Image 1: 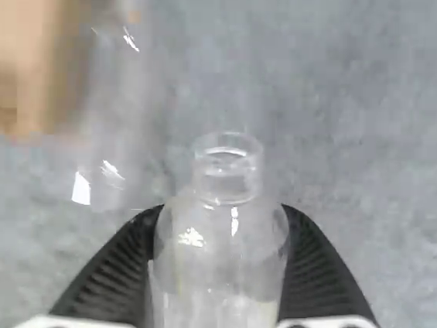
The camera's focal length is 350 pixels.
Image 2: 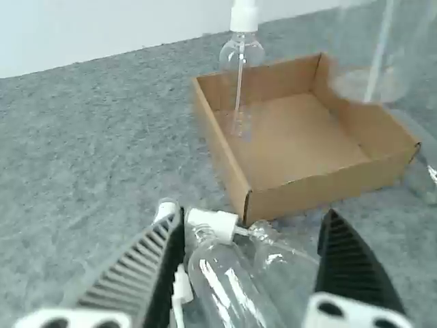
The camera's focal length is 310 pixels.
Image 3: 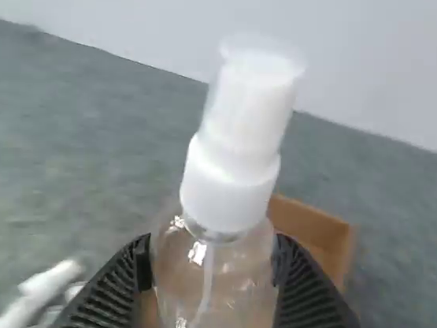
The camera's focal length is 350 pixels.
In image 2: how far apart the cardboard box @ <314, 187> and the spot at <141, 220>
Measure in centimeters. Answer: About 17.5 cm
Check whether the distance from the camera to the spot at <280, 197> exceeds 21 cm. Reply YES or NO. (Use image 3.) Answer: YES
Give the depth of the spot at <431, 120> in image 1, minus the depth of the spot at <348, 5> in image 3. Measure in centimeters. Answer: -21.1 cm
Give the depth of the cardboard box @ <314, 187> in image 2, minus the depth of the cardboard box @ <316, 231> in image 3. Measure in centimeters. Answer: -8.0 cm
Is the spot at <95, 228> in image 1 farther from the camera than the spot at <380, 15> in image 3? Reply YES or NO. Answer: NO
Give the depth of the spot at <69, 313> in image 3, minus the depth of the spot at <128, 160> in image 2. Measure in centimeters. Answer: -28.5 cm
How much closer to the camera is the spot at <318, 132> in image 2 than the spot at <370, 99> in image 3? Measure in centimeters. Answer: 11.7 cm
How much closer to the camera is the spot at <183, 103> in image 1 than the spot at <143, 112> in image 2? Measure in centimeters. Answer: 21.9 cm
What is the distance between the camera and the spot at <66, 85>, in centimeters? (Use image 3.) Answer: About 46.7 cm
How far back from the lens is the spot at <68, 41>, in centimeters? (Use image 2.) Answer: About 49.9 cm
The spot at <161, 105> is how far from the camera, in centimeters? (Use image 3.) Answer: About 45.8 cm
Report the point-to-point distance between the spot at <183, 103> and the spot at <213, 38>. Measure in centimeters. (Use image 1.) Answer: About 4.1 cm
